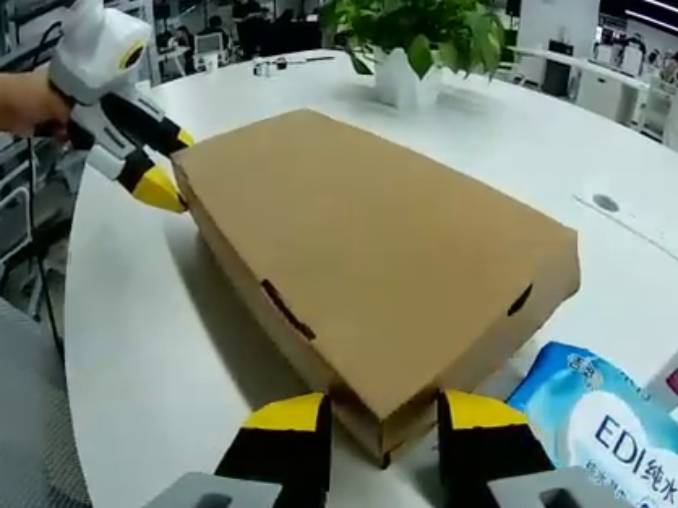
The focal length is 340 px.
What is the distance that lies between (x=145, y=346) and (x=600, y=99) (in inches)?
127.30

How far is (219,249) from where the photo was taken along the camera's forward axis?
0.198 meters

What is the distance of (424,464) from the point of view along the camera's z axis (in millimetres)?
159

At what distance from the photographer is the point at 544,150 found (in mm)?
476

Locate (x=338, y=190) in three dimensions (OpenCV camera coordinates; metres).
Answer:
(-0.001, -0.036, 0.195)

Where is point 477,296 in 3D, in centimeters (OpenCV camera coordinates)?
(5.5, 1.7, 12.8)

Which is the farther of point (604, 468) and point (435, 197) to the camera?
point (435, 197)

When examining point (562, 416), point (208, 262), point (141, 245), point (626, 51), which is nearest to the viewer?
point (562, 416)

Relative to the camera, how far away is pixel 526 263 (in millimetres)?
138

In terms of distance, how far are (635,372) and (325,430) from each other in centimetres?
24.0

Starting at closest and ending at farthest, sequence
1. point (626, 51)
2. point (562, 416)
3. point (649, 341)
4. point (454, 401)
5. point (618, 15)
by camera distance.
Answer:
point (454, 401) → point (562, 416) → point (649, 341) → point (626, 51) → point (618, 15)

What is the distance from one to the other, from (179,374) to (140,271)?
0.448 feet

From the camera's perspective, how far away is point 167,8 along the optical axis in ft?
14.525

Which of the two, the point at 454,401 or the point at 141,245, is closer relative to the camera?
the point at 454,401

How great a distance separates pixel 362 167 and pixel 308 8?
6.660 metres

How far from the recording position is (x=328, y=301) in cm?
13.4

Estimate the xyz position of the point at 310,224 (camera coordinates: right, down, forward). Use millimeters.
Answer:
(-14, -15, 172)

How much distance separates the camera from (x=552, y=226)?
0.155 meters

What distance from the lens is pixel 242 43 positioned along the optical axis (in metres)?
4.715

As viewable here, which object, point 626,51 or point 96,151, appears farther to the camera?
point 626,51

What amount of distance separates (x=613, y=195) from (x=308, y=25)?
3.059 metres

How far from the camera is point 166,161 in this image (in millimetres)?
512

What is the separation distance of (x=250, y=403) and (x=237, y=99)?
2.598 feet
